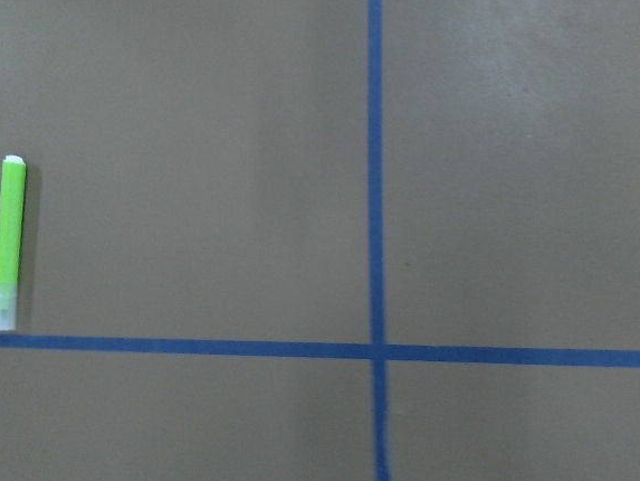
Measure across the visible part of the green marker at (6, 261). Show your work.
Real size ≈ 13.5 cm
Edge pixels: (2, 330), (14, 156)
Size in pixels = √((14 - 2)² + (330 - 156)²) = 174 px
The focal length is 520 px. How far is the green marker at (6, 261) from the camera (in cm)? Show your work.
Distance = focal length × real size / size in pixels = 520 × 13.5 / 174 = 40.3 cm
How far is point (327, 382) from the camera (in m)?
0.345
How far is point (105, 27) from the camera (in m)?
0.408
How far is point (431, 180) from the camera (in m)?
0.343
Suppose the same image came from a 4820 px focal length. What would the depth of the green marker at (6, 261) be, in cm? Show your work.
Distance = focal length × real size / size in pixels = 4820 × 13.5 / 174 = 374.0 cm
